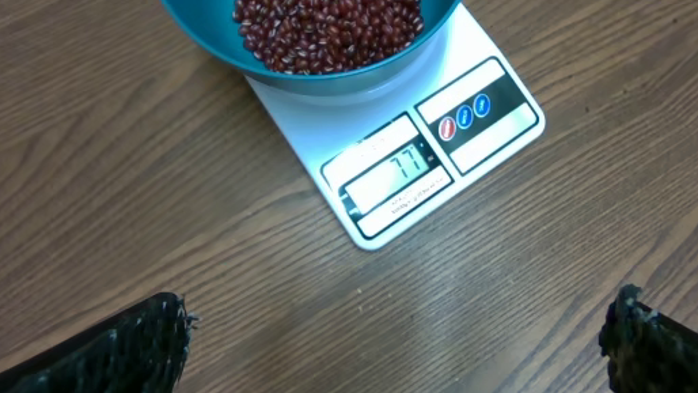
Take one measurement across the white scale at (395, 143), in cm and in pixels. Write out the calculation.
Actual size: about 15.1 cm
Opposite edges: (306, 169), (493, 44)
Size in the image = sqrt((493 - 306)^2 + (169 - 44)^2) = 225 px
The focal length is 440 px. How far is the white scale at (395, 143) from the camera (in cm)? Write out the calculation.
Distance from the camera = focal length * actual size / size in the image = 440 * 15.1 / 225 = 29.5 cm
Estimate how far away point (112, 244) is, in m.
0.28
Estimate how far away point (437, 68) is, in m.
0.29
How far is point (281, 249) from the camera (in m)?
0.28
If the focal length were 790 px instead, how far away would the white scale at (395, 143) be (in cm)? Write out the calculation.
Distance from the camera = focal length * actual size / size in the image = 790 * 15.1 / 225 = 53.0 cm
